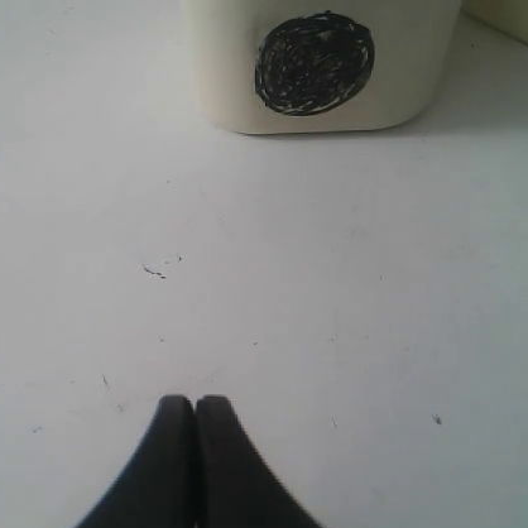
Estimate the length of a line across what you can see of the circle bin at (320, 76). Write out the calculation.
True size ≈ 12.7 cm
Opposite edges: (195, 66), (441, 66)
Size in the image = 441 - 195 = 246 px
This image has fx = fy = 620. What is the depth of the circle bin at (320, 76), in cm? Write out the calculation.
Depth = focal length * true size / size in the image = 620 * 12.7 / 246 = 32.0 cm
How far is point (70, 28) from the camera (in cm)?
47.8
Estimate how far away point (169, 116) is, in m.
0.401
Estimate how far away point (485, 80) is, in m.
0.396
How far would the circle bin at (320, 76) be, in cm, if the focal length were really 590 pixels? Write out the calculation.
Depth = focal length * true size / size in the image = 590 * 12.7 / 246 = 30.5 cm
